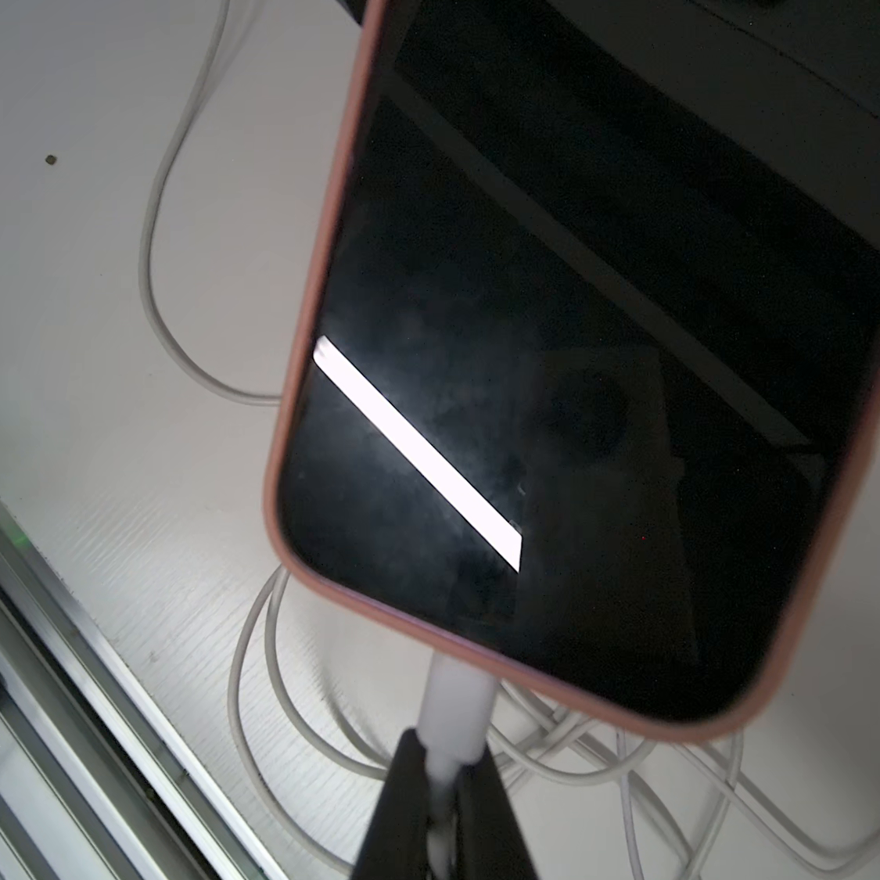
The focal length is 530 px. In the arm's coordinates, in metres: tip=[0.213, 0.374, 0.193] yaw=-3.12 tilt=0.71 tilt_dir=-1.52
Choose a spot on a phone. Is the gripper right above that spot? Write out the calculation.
Phone: pixel (644, 206)
Where the gripper would land: (458, 657)
Offset right in the picture ≈ 0.027 m
Offset up in the picture ≈ 0.072 m
Picture right, in the arm's axes = (cos(yaw), sin(yaw)) = (cos(-3.12), sin(-3.12)) = (-1.000, -0.022)
Picture up, in the arm's axes = (-sin(yaw), cos(yaw)) = (0.022, -1.000)
Move = offset right * picture right + offset up * picture up = 0.027 * (-1.000, -0.022) + 0.072 * (0.022, -1.000) = (-0.025, -0.073) m
Goal = tip + move = (0.213, 0.374) + (-0.025, -0.073) = (0.188, 0.301) m
Length of the move = sqrt((-0.025)^2 + (-0.073)^2) = 0.077 m
Lined up (within 0.02 m)? 0.077 >= 0.02, so no
